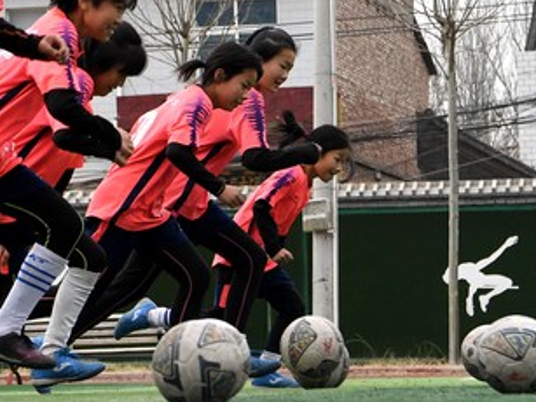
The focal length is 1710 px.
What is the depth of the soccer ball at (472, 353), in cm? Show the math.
Opposite edges: (481, 325), (476, 380)
True span ≈ 24.4 cm
Apparent span = √((481 − 476)² + (380 − 325)²) = 55 px
Distance = focal length × true span / apparent span = 1710 × 24.4 / 55 = 758.6 cm
